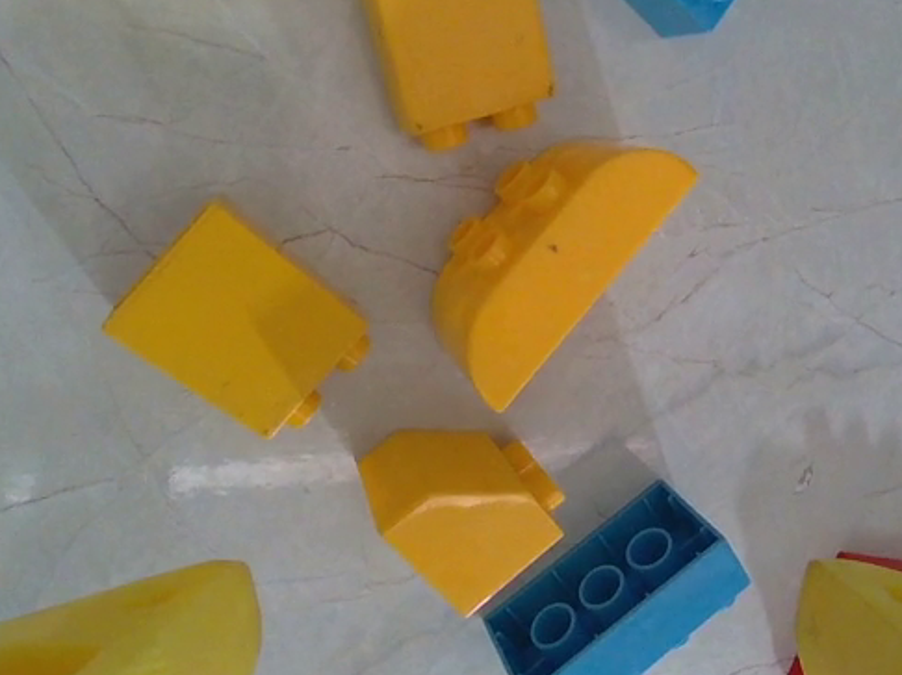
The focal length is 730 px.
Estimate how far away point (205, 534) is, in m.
0.17
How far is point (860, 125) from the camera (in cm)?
19.6
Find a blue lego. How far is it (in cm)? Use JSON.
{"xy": [626, 598], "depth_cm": 18.6}
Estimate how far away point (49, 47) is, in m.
0.13
